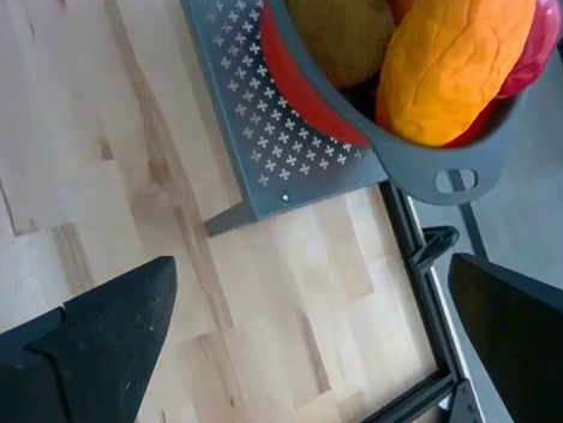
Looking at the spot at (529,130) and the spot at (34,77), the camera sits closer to the spot at (34,77).
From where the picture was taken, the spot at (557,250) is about 188.0 cm away.
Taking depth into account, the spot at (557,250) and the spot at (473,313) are 221.6 cm apart.
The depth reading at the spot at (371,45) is 19.6 cm.
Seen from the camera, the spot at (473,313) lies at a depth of 9.6 cm.
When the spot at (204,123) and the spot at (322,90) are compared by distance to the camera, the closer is the spot at (322,90).
